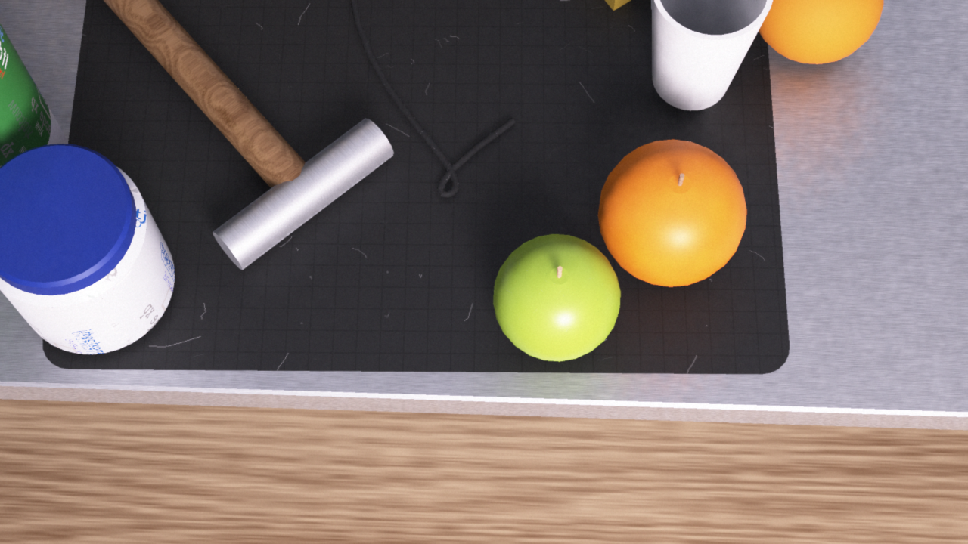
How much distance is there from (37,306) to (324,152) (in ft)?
0.609

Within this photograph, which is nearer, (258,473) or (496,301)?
(496,301)

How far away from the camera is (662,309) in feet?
2.734

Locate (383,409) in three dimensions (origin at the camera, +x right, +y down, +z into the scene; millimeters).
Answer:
(-57, 78, 837)

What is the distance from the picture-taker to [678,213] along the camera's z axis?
776 mm

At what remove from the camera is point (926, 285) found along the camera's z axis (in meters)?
0.838

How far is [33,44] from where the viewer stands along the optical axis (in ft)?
2.954

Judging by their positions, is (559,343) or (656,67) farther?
(656,67)

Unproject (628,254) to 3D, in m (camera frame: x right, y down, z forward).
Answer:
(0.077, -0.010, 0.795)

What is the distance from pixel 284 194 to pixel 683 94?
0.778 feet

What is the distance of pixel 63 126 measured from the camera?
879 mm

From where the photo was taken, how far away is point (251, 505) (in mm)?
1446

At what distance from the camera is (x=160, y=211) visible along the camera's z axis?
0.858 metres

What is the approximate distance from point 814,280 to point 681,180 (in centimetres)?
11.9

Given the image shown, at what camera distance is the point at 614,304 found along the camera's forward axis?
2.578 ft

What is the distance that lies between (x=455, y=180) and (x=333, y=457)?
662 mm

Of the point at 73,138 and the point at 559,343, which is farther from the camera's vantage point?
the point at 73,138
